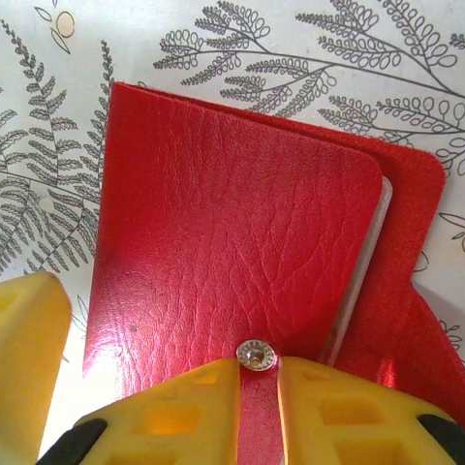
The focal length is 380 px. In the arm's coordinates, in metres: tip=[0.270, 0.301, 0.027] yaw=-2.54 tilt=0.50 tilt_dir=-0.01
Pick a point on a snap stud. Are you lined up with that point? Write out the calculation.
Snap stud: at (255, 356)
Spot straight below the gripper: (264, 371)
Offset right in the image ~ -0.002 m
Offset up in the image ~ 0.004 m
Image right, in the arm's axes = (cos(yaw), sin(yaw)) = (cos(-2.54), sin(-2.54)) = (-0.824, -0.566)
Image up, in the arm's axes = (-sin(yaw), cos(yaw)) = (0.566, -0.824)
Move = offset right * image right + offset up * image up = -0.002 * (-0.824, -0.566) + 0.004 * (0.566, -0.824) = (0.004, -0.002) m
Goal = tip + move = (0.270, 0.301) + (0.004, -0.002) = (0.274, 0.299) m
Distance to move = sqrt(0.004**2 + (-0.002)**2) = 0.004 m
Lined up (within 0.02 m)? 0.004 < 0.02, so yes
